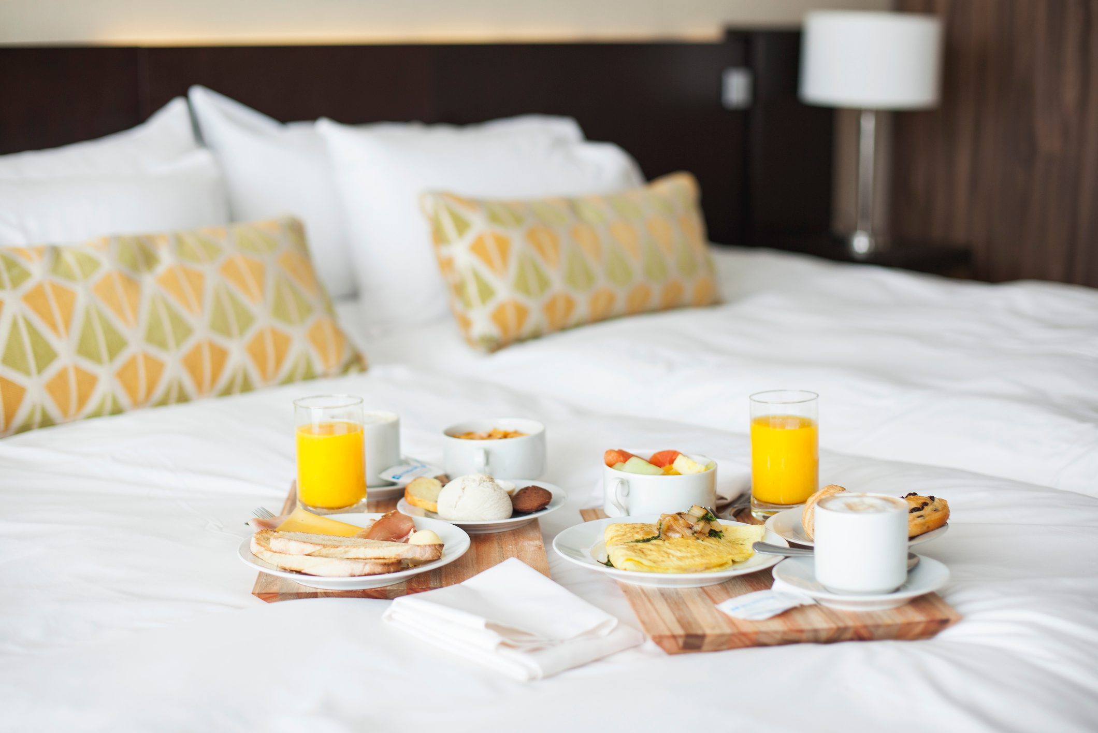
What's the z-distance of pixel x=49, y=65 from the camera? A rough figure will do.
9 ft

If you measured straight from the white plate at pixel x=594, y=547 to the patterned lumbar pillow at pixel x=569, y=258 with a ruler, what would you get? A rough figure will do.
4 ft

Is the table lamp nearer the camera than the second wooden tray at pixel x=788, y=628 is? Write 1 for yes and 0 for no.
0

Who is nearer to the camera, the patterned lumbar pillow at pixel x=569, y=258 or the folded white napkin?
the folded white napkin

Which one is more distant from the lens: the white plate at pixel x=594, y=547 or pixel x=98, y=282?
pixel x=98, y=282

Estimate depth: pixel x=466, y=525. A rough figure will do.
6 ft

The second wooden tray at pixel x=788, y=628 from the table lamp at pixel x=868, y=80, distance? A rough figure will do.
7 ft

